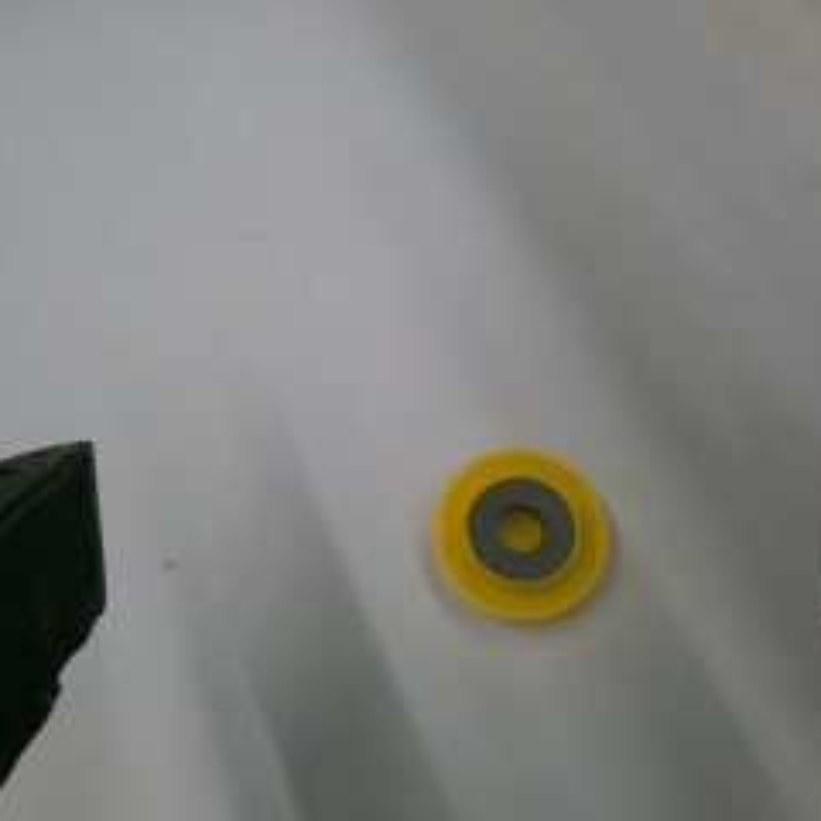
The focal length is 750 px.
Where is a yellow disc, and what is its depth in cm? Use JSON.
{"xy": [531, 600], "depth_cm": 12.5}
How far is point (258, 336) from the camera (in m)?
0.15
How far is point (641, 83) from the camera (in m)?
0.18
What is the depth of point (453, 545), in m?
0.13
